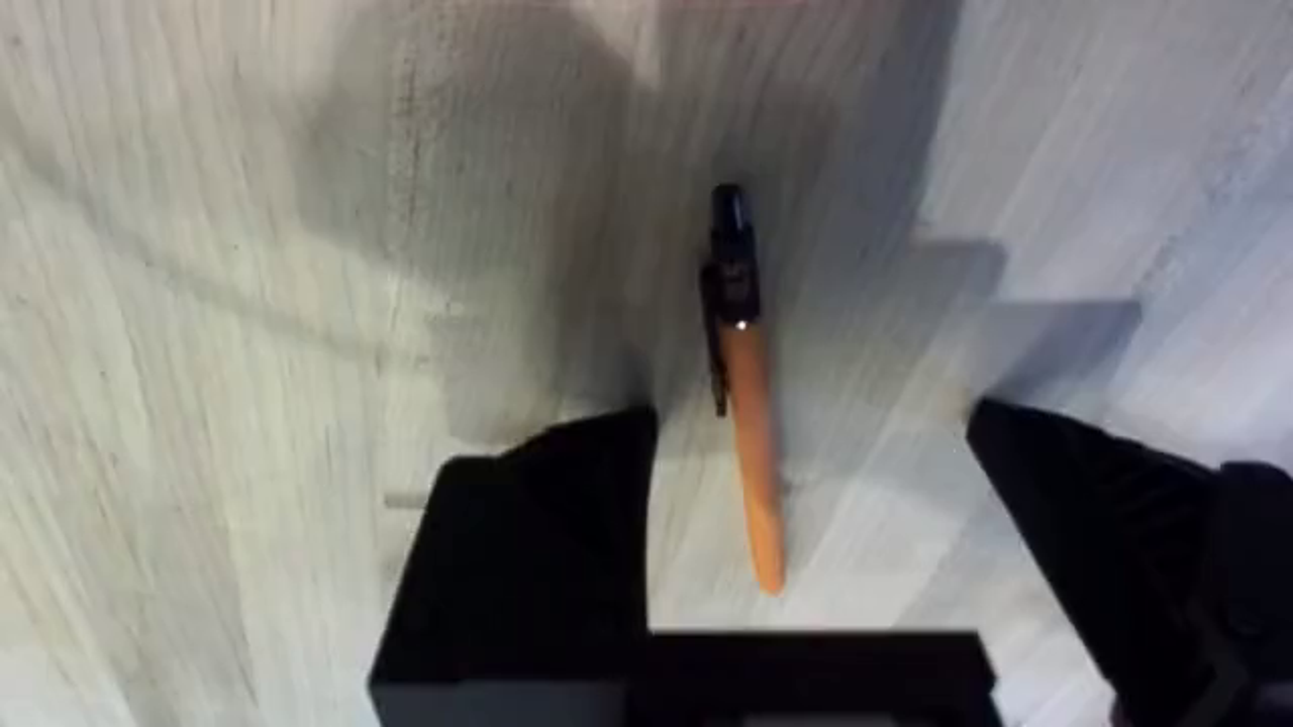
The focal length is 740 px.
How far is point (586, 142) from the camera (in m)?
0.15
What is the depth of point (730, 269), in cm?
16.4
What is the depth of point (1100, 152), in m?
0.16
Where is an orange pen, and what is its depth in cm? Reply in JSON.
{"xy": [730, 273], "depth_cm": 16.5}
